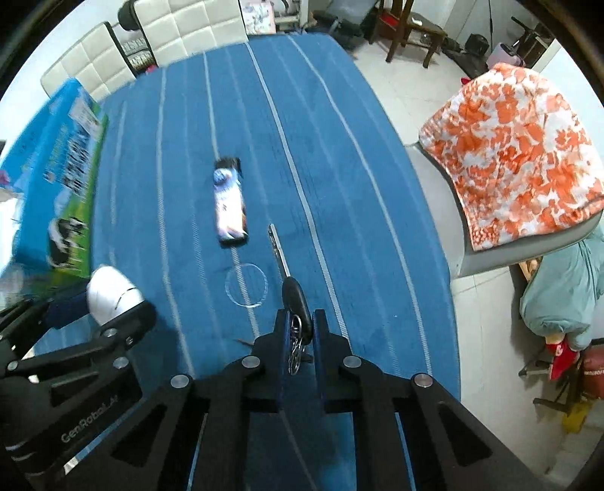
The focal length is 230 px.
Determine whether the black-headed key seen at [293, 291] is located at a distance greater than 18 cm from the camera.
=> nope
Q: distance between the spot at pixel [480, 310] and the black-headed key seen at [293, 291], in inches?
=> 46.5
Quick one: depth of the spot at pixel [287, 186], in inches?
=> 7.9
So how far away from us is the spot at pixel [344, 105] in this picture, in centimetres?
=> 22.0
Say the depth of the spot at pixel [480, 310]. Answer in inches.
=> 34.2
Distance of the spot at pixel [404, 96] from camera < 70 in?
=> yep
